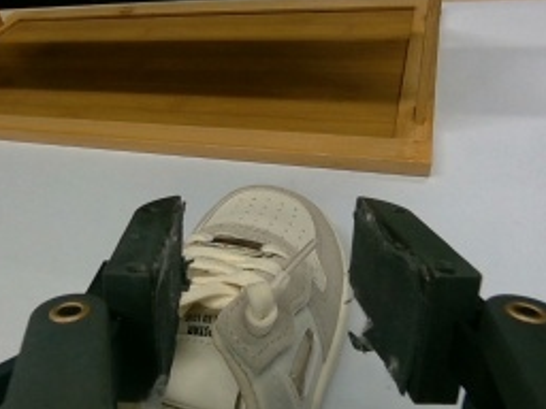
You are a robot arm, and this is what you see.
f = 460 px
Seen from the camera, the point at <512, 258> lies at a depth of 0.210 metres.
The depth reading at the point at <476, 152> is 0.264 metres.
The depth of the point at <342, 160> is 0.260 metres.
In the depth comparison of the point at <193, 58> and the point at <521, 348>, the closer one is the point at <521, 348>.
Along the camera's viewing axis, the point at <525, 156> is 0.257 metres out.
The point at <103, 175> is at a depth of 0.282 metres.
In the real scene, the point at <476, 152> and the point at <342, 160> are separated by 0.073 metres, point to point.
